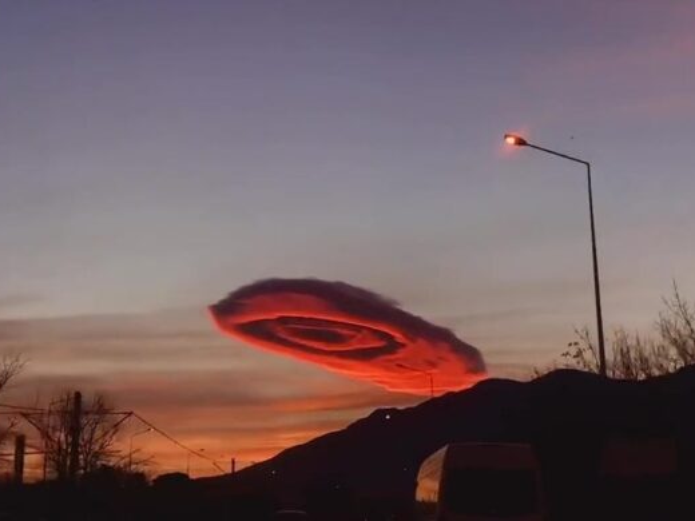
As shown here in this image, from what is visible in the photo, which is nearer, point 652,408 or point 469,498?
point 469,498

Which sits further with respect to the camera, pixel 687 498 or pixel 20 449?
pixel 20 449

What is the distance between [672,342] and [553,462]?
859 cm

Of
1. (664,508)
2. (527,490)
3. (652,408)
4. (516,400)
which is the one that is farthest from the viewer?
(516,400)

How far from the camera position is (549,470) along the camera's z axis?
173 ft

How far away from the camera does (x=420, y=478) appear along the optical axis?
1345 inches

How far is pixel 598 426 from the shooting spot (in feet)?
172

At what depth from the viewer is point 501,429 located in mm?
72109

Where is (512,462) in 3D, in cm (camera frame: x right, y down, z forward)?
(382, 468, 2620)

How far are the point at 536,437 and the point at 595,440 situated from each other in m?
4.44

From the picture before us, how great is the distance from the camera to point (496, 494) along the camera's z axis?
25803 mm

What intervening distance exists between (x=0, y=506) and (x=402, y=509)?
3149 cm

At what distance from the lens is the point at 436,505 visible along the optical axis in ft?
89.2

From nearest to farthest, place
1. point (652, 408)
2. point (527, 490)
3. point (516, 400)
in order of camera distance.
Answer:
point (527, 490)
point (652, 408)
point (516, 400)

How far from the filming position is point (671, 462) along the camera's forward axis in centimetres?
3583

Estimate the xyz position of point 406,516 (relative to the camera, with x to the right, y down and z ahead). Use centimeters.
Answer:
(234, 1005, 4447)

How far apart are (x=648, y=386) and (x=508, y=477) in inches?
1187

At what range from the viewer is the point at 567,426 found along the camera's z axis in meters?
53.9

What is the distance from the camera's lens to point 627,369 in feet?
203

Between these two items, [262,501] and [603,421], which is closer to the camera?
[603,421]

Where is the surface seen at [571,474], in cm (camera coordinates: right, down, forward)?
(1017, 974, 5149)

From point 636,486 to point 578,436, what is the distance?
58.9 ft

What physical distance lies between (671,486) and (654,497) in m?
0.88
